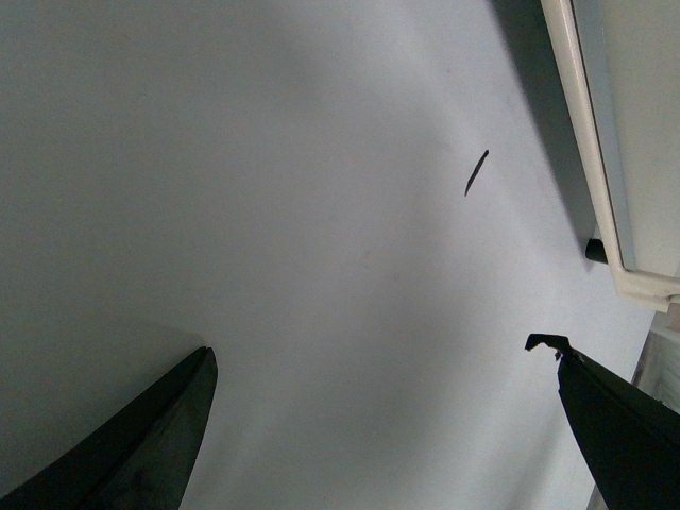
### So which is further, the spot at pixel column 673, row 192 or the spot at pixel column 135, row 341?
spot at pixel column 673, row 192

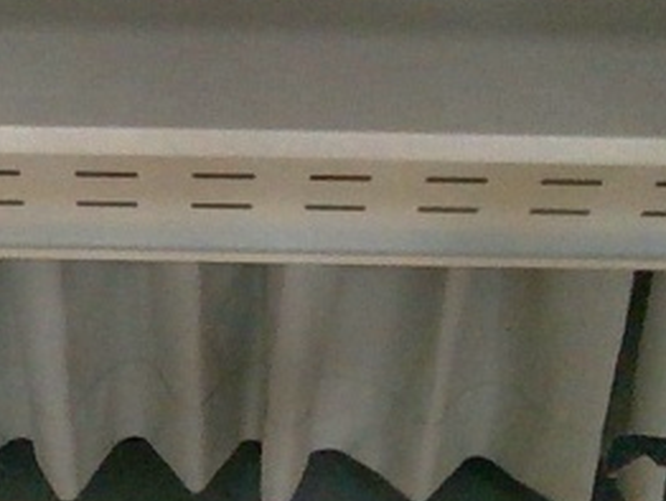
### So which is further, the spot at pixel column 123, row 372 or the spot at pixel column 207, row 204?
spot at pixel column 123, row 372

